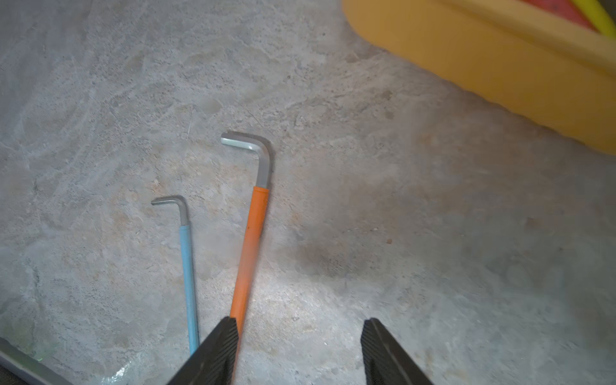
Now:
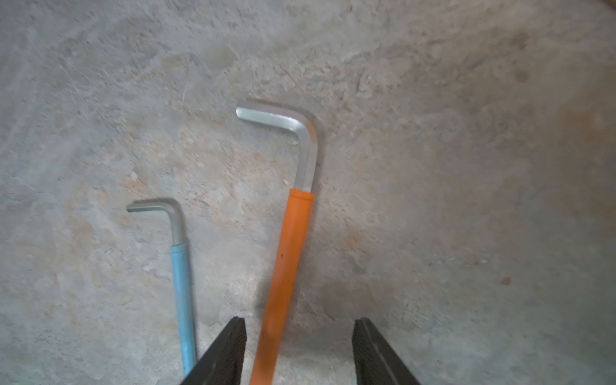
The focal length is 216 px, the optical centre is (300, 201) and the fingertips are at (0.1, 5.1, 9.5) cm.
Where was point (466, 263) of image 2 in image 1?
[365, 230]
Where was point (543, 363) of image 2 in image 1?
[416, 294]
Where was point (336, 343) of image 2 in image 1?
[286, 287]
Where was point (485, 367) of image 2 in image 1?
[380, 298]
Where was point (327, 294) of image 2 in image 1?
[280, 255]
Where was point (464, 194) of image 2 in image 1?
[361, 187]
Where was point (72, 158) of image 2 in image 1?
[115, 171]
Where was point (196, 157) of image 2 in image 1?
[196, 168]
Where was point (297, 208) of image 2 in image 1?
[258, 198]
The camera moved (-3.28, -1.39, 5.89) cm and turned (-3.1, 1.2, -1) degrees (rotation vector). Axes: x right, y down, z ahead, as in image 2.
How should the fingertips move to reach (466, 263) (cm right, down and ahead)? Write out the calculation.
In image 1: (365, 230)
Lens distortion: small
With the camera's turn undone = (365, 230) rotated by (3.1, -1.2, 1) degrees = (359, 219)
Parallax in x = 359 − 466 = -107 px
Pixels from centre = 359 − 300 = 59 px
Depth = (focal length × move right − pixels from centre × move ahead) ÷ parallax = (216 × (-3.28) − 59 × 5.89) ÷ (-107) = (-708.48 − 347.51) ÷ (-107) = -1055.99 ÷ (-107) = 9.9 cm
Right of the camera ≈ 7.7 cm
Down from the camera ≈ 2.6 cm
From the fingertips = (right, down, depth) − fingertips = (7.7, 2.6, 9.9) − (0.1, 5.1, 9.5) = (7.6, -2.5, 0.4) cm
Between the fingers? no
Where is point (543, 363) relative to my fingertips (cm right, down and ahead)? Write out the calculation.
In image 1: (416, 294)
Lens distortion: small
With the camera's turn undone = (416, 294) rotated by (3.1, -1.2, 1) degrees = (406, 281)
Parallax in x = 406 − 543 = -137 px
Pixels from centre = 406 − 300 = 106 px
Depth = (focal length × move right − pixels from centre × move ahead) ÷ parallax = (216 × (-3.28) − 106 × 5.89) ÷ (-137) = (-708.48 − 624.34) ÷ (-137) = -1332.82 ÷ (-137) = 9.7 cm
Right of the camera ≈ 11.0 cm
Down from the camera ≈ 6.8 cm
From the fingertips = (right, down, depth) − fingertips = (11.0, 6.8, 9.7) − (0.1, 5.1, 9.5) = (10.9, 1.7, 0.2) cm
Between the fingers? no
